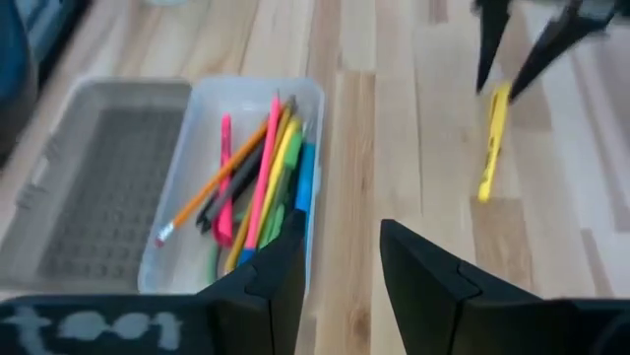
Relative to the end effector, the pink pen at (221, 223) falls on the left.
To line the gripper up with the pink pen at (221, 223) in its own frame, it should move 9.2 cm left and 7.1 cm down.
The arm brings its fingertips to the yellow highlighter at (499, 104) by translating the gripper 17.8 cm right, 1.8 cm up and 23.9 cm forward.
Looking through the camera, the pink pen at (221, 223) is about 27.2 cm away.
